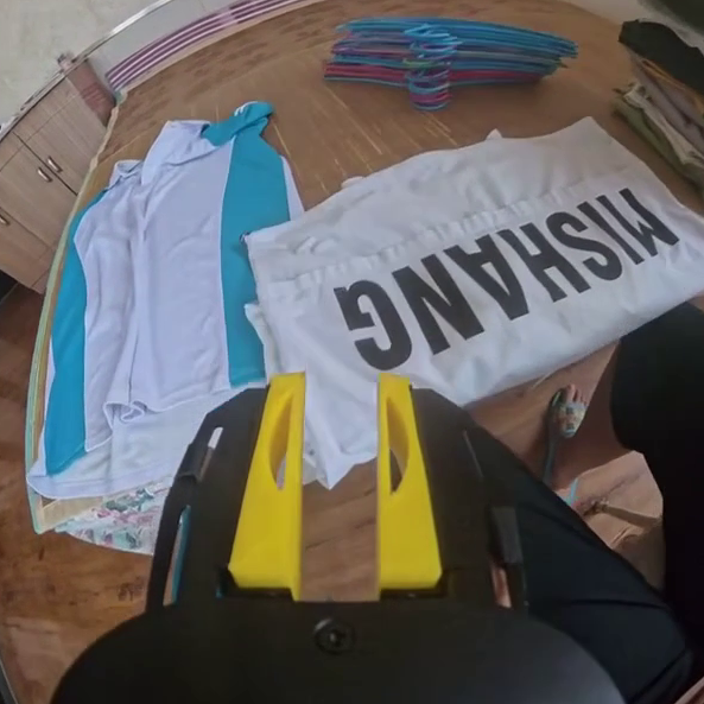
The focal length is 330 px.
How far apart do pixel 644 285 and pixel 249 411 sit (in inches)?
15.28

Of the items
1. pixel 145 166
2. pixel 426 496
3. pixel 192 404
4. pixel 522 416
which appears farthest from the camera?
pixel 522 416

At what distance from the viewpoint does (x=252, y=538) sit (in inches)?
2.51

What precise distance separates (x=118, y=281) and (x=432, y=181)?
0.487m

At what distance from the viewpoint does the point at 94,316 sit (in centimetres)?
43.9

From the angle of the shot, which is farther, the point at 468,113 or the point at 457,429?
the point at 468,113

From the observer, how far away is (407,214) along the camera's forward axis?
1.182 ft

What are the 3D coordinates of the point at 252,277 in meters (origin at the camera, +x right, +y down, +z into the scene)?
(-0.118, -0.090, 0.384)

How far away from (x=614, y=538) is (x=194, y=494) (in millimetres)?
927

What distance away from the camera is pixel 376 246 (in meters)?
0.347

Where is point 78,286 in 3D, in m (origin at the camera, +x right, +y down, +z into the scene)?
(-0.497, -0.127, 0.486)

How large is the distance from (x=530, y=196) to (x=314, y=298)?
28.1 cm

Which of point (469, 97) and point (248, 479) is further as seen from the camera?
point (469, 97)

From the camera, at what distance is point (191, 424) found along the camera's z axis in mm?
324

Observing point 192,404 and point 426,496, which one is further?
point 192,404

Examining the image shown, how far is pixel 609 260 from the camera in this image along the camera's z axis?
28.2cm

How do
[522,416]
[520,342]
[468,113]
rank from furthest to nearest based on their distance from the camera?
[522,416], [468,113], [520,342]

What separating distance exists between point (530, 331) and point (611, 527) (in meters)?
0.708

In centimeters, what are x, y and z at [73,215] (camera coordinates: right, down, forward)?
(-74.1, -37.7, 66.9)

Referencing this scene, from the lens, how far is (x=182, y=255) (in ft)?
1.435

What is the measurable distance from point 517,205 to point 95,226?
753 mm

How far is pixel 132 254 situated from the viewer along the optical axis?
43.3 centimetres

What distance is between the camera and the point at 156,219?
0.502m
